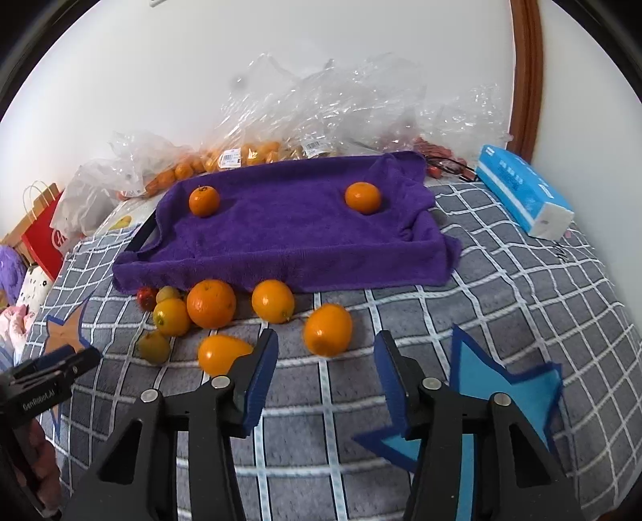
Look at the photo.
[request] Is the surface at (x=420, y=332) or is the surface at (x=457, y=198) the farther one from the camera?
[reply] surface at (x=457, y=198)
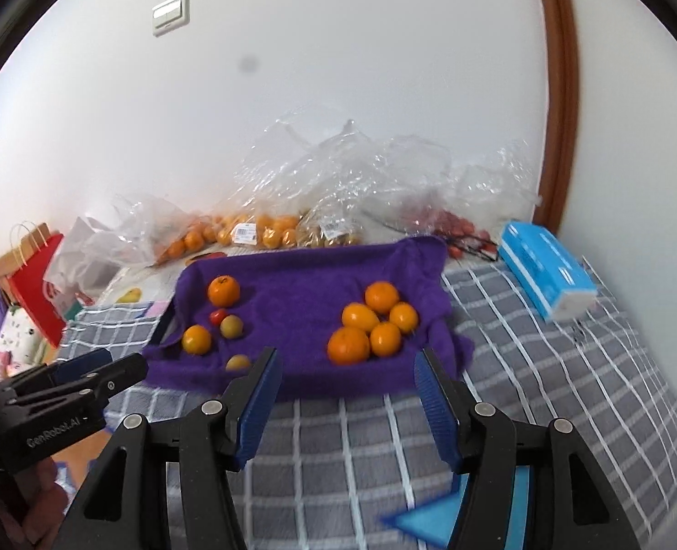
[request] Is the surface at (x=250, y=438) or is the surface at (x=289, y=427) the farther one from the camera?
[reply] surface at (x=289, y=427)
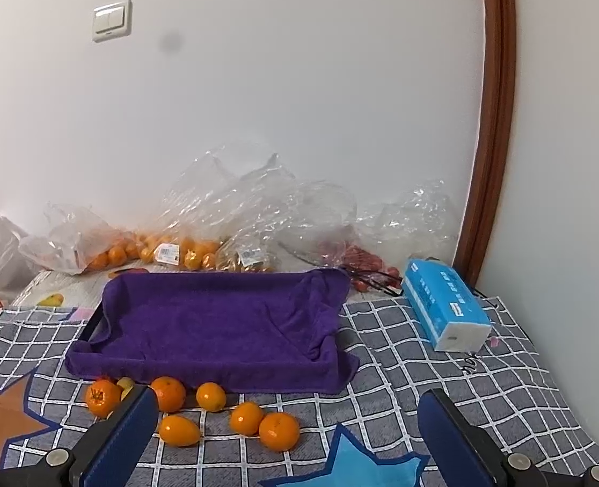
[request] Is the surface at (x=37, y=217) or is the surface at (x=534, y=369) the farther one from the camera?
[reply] surface at (x=37, y=217)
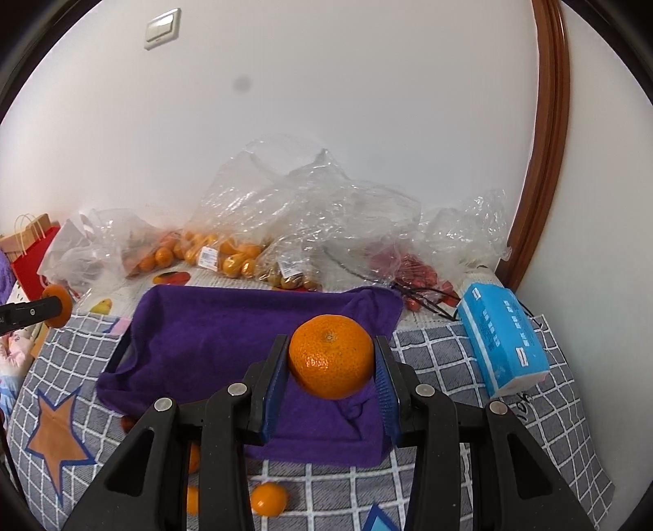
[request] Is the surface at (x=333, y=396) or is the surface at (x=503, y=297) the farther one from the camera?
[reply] surface at (x=503, y=297)
